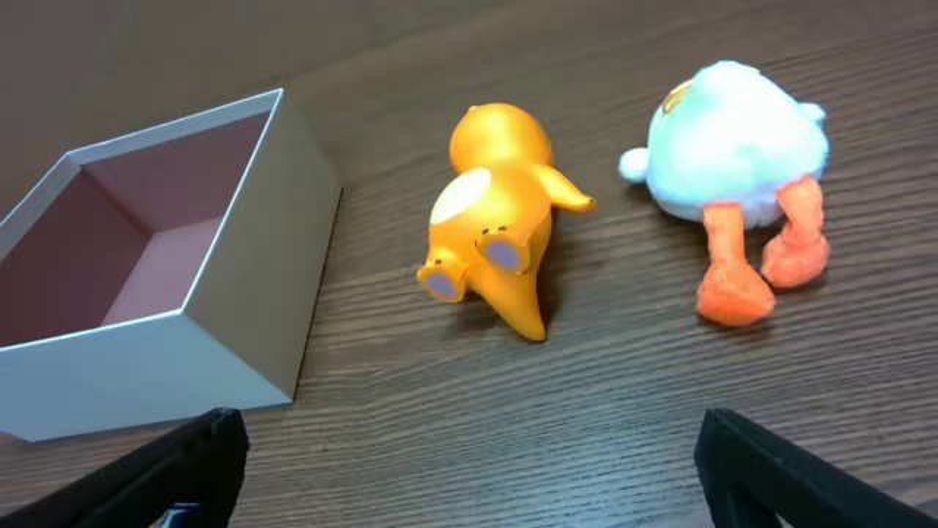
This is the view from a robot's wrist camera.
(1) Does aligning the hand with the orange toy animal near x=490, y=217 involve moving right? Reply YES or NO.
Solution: YES
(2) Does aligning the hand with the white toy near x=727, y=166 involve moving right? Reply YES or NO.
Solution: YES
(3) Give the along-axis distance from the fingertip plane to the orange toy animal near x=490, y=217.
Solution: 0.134 meters ahead.
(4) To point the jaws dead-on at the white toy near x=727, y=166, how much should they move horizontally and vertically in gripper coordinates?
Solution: It's 0.121 meters to the right and 0.020 meters up in the gripper's frame.
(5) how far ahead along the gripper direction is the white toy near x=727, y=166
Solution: The white toy near x=727, y=166 is 0.148 meters ahead.
